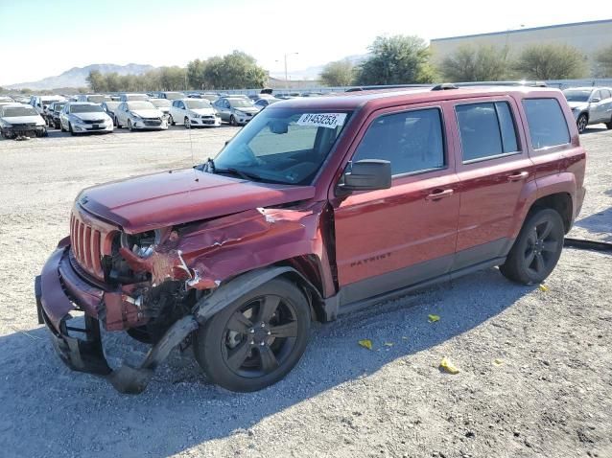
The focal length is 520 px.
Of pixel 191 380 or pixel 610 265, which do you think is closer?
pixel 191 380

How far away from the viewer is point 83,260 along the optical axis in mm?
3506

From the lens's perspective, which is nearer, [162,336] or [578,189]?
[162,336]

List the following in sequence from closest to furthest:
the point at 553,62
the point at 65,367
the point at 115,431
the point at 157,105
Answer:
the point at 115,431 → the point at 65,367 → the point at 157,105 → the point at 553,62

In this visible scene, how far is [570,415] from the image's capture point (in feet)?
10.6

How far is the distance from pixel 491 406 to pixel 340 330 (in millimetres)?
1437

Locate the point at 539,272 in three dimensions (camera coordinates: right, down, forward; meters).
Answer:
(2.40, 0.45, 5.32)

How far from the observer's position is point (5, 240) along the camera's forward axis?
7000 mm

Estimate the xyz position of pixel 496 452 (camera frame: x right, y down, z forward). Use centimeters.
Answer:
(107, 126, 292)

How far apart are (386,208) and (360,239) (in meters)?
0.32

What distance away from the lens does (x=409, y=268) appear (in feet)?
13.7

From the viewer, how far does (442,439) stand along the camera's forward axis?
3.04 m

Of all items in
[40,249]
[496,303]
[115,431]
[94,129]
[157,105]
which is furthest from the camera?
[157,105]

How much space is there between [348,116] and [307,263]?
1182 millimetres

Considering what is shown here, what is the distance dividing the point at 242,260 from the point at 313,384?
108 cm

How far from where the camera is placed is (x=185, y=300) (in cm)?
333

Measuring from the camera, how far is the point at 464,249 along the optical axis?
456cm

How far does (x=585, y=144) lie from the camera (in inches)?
687

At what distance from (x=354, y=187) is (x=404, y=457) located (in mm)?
1716

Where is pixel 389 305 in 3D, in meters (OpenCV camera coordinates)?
(0.79, 0.72, 4.88)

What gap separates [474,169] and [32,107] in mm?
25481

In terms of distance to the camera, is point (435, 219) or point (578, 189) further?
point (578, 189)

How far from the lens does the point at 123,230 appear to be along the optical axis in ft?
9.99
